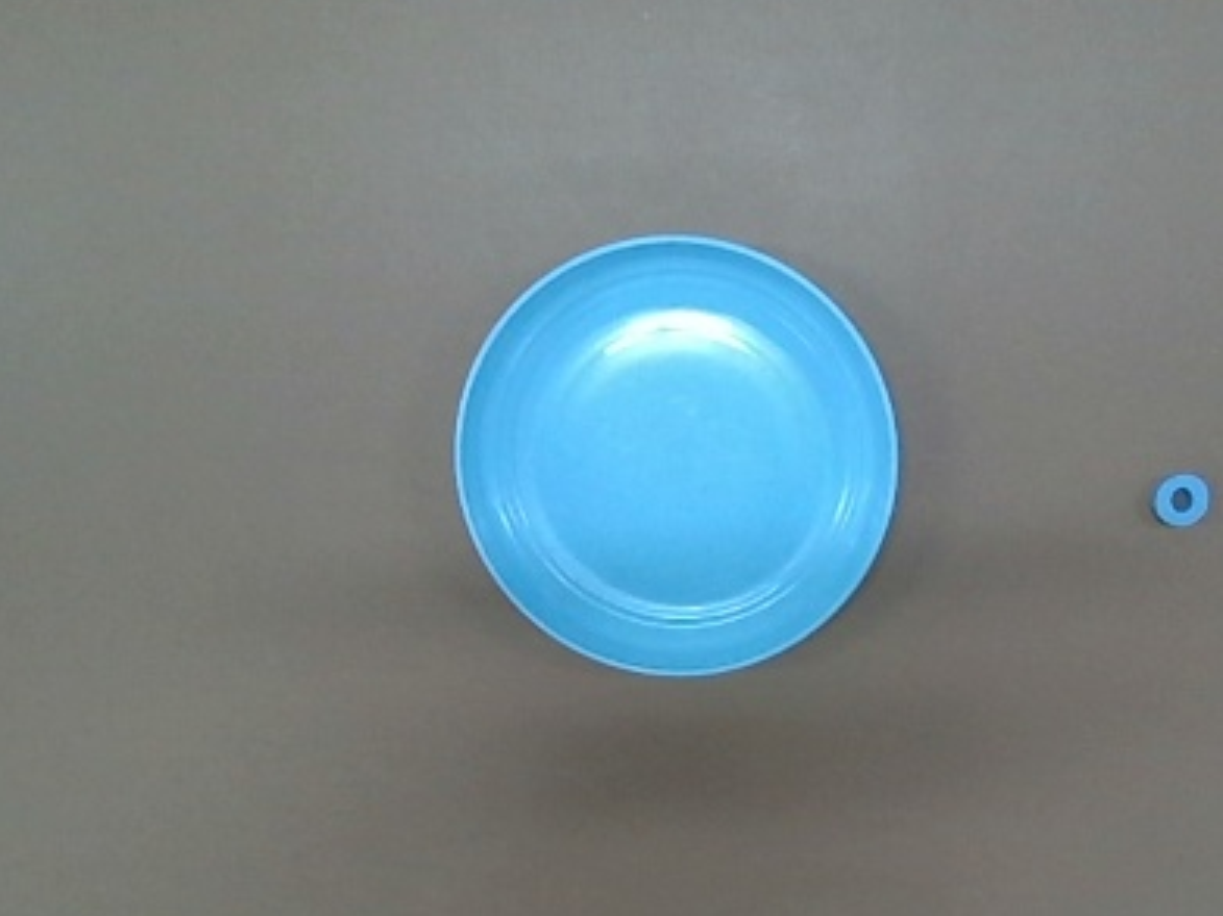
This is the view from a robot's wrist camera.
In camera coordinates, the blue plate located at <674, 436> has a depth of 55.7 cm.
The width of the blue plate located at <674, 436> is 19.6 cm.
